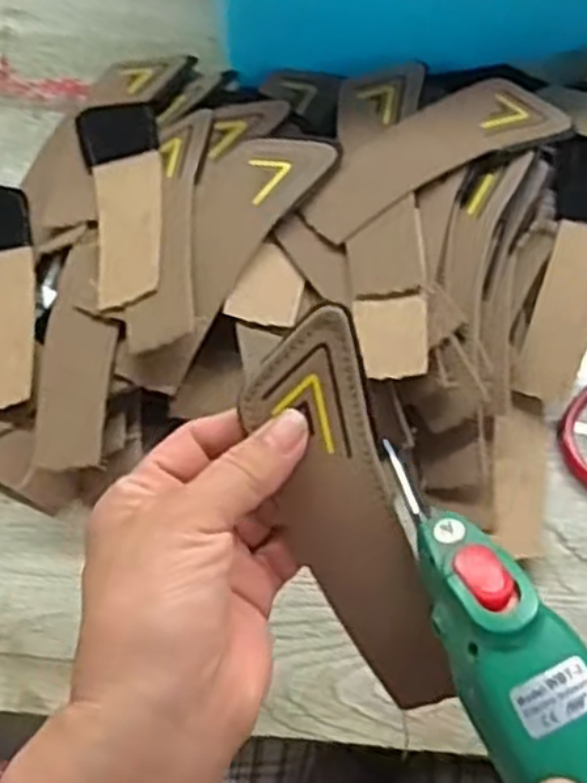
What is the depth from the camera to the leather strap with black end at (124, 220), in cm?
49.5
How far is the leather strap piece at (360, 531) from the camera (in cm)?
33.5
